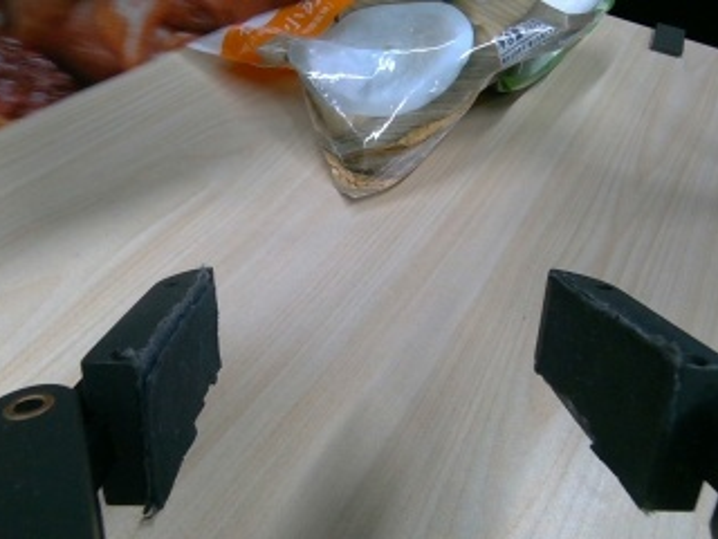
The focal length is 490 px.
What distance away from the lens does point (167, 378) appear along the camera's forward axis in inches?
2.82

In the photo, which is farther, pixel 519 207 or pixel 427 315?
pixel 519 207

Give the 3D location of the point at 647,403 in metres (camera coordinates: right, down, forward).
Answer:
(0.041, 0.019, 0.071)

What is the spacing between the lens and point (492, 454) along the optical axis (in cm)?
15.2

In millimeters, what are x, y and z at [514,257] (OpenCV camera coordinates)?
(65, -5, 207)

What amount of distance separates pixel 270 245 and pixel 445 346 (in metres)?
0.079

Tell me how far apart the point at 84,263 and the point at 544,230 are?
0.192 m

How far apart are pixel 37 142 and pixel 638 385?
0.254 meters

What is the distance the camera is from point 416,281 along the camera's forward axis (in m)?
0.193

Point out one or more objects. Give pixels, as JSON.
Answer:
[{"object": "clear food bag", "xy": [400, 68]}]

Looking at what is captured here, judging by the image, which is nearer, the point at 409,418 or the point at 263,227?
the point at 409,418

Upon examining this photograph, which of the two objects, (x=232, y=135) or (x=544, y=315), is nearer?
(x=544, y=315)

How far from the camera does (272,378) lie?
15.9cm

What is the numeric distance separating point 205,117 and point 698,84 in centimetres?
31.5

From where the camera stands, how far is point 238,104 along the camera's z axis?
0.838 ft

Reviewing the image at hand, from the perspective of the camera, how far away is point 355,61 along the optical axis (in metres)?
0.229

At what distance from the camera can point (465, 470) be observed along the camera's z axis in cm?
14.7

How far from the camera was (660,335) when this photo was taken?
0.072 m
